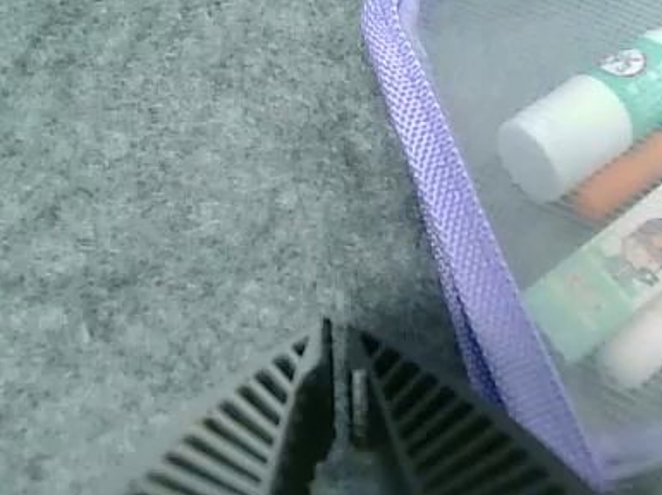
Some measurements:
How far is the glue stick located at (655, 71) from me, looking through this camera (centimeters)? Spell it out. Eighteen centimetres.
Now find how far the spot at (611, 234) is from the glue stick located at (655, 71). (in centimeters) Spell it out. Four centimetres.
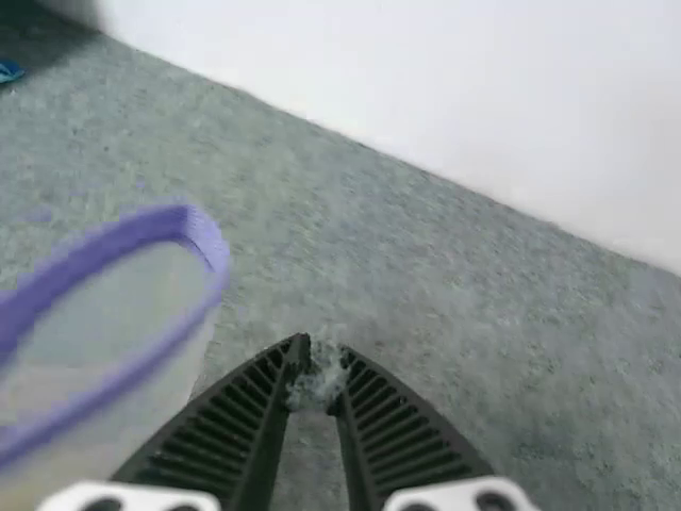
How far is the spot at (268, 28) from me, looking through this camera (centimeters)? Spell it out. Forty-one centimetres.
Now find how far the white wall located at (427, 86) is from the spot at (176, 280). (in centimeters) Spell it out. Twenty-five centimetres.
